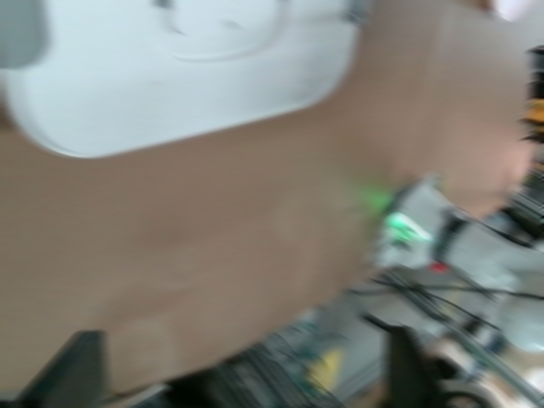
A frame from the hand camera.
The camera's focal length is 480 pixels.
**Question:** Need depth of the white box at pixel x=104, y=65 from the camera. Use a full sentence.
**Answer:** The camera is separated from the white box at pixel x=104, y=65 by 350mm.

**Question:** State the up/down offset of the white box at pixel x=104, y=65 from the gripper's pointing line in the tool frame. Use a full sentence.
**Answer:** From the hand camera's perspective, the white box at pixel x=104, y=65 is offset from the gripper centerline by 113mm up.

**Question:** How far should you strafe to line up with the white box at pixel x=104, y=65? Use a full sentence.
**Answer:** Seen from the wrist camera, the white box at pixel x=104, y=65 is offset from the fingertips by 118mm left.

